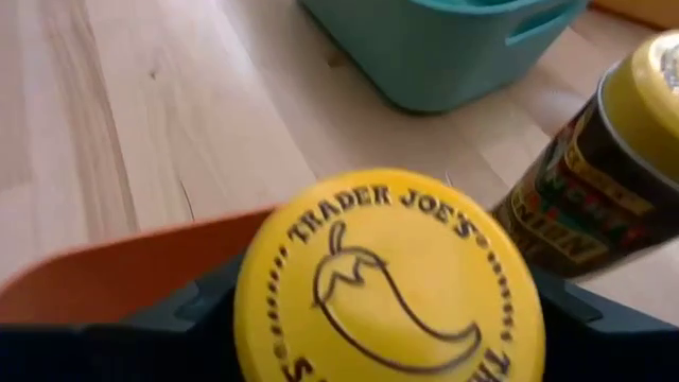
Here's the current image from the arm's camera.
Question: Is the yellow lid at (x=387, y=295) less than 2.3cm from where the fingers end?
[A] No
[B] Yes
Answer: A

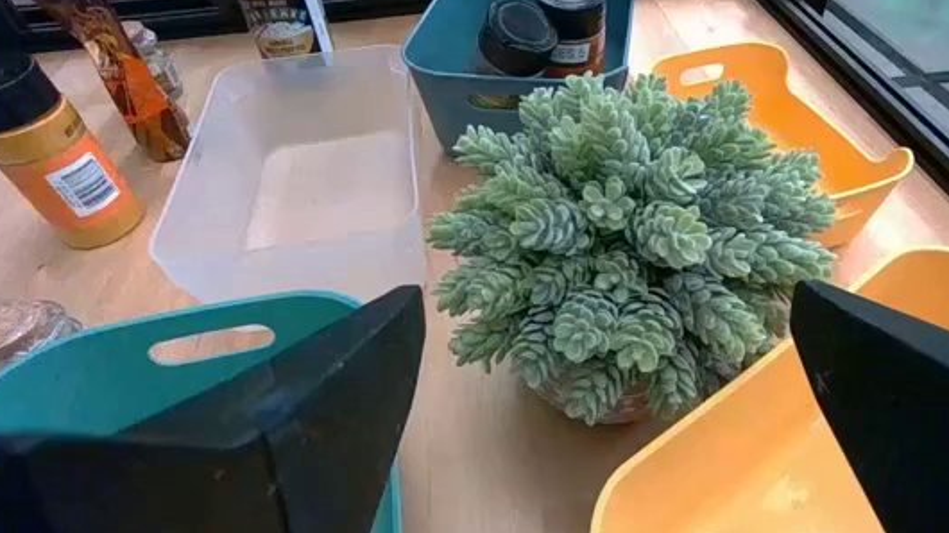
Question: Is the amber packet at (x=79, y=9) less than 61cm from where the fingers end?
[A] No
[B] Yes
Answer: B

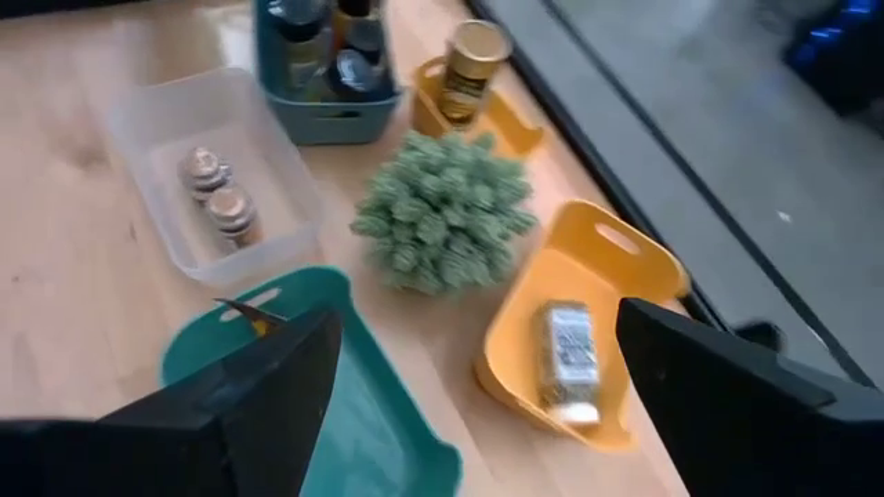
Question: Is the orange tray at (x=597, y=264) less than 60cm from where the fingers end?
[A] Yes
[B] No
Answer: A

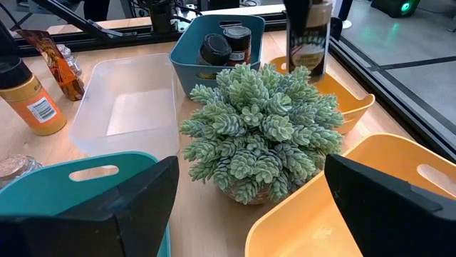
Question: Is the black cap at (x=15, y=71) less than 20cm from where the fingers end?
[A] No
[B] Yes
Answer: A

